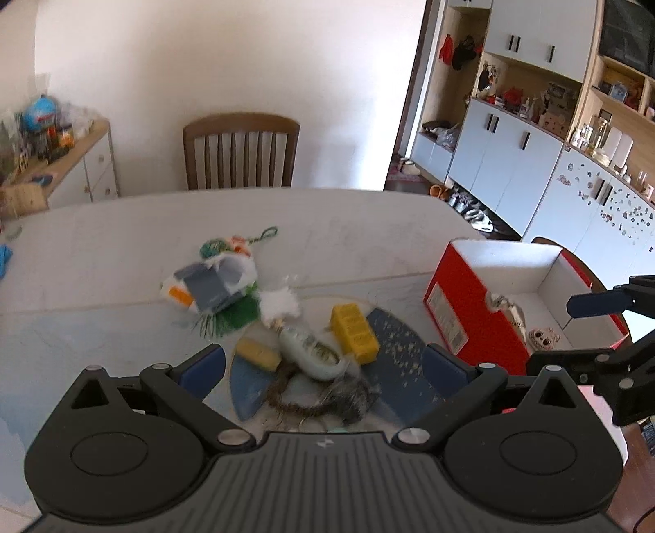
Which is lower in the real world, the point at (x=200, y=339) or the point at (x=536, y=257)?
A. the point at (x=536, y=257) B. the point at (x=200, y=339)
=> B.
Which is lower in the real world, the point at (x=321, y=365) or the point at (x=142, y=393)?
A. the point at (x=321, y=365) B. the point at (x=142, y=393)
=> A.
